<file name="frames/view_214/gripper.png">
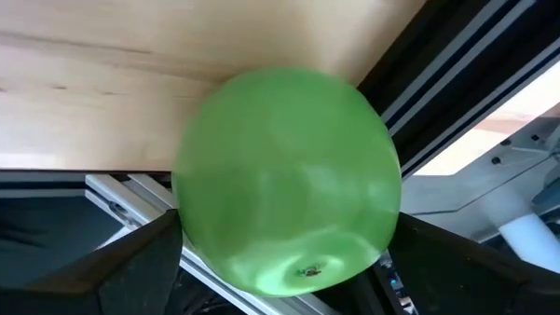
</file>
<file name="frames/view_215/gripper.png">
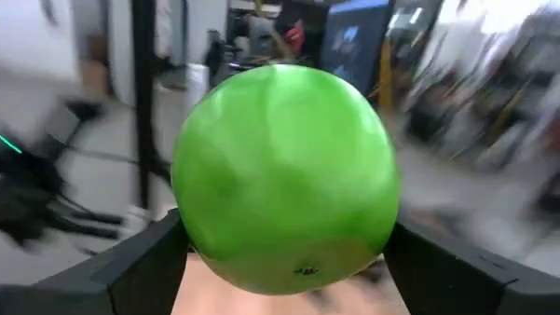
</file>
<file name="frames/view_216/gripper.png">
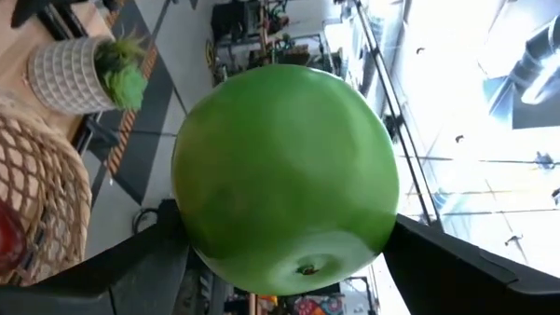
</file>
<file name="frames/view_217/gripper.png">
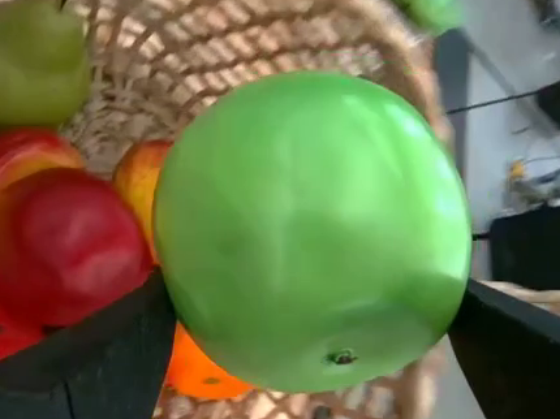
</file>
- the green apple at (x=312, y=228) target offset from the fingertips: Left 4 mm, up 27 mm, back 23 mm
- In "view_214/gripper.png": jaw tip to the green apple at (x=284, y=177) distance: 36 mm
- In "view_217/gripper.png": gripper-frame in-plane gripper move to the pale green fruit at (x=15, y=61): Left 158 mm, up 55 mm
